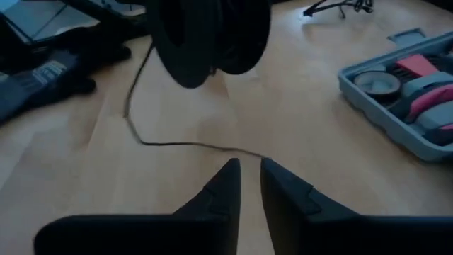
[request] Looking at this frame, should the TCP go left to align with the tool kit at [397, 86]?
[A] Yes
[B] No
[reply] B
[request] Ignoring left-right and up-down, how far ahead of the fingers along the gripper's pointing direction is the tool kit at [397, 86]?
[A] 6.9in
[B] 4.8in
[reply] B
